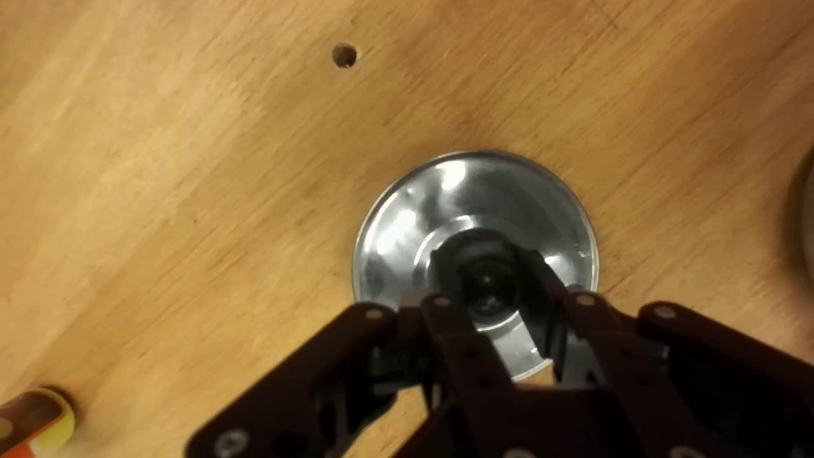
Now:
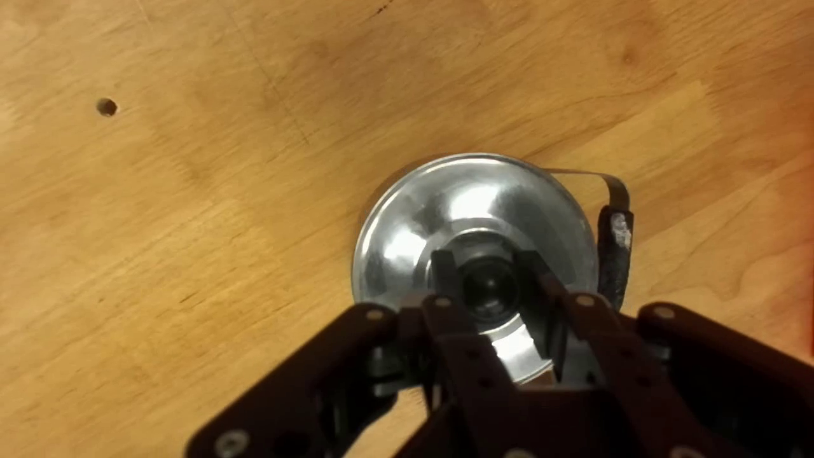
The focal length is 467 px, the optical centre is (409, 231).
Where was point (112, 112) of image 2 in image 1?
[351, 61]
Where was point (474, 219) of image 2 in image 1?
moved
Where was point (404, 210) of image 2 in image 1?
moved
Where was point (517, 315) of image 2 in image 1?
moved
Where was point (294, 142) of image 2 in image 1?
[597, 32]
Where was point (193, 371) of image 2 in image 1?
hidden
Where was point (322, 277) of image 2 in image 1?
[667, 227]
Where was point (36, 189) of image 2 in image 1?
[277, 189]
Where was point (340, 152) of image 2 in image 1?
[667, 28]
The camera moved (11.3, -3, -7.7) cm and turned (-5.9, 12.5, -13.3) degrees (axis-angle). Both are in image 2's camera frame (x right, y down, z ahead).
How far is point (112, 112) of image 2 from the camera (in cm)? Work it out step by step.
Match in image 1: (351, 61)
Lens distortion: small
With the camera's turn undone = (351, 61) rotated by (5.9, -12.5, 13.3) degrees = (290, -27)
Disparity in x = 290 − 112 = 178 px
Pixels from centre = 290 − 409 = -119 px
Depth = (focal length × move right − pixels from centre × move ahead) ÷ disparity = (467 × 11.3 − (-119) × (-7.7)) ÷ 178 = (5277.1 − 916.3) ÷ 178 = 4360.8 ÷ 178 = 24.5 cm
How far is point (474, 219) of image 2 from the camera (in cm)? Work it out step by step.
Match in image 1: it moved, so can't triangulate
Estimated depth ≈ 17.7 cm
